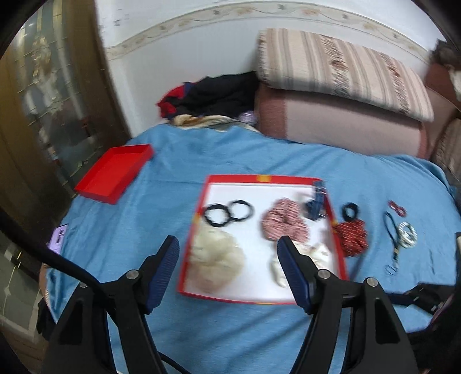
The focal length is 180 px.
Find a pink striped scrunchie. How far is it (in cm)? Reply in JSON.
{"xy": [282, 220], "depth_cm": 29.5}
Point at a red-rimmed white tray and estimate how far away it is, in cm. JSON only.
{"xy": [255, 286], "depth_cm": 24.6}
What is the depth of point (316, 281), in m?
0.07
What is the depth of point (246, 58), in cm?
62.4
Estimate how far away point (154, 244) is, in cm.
31.6
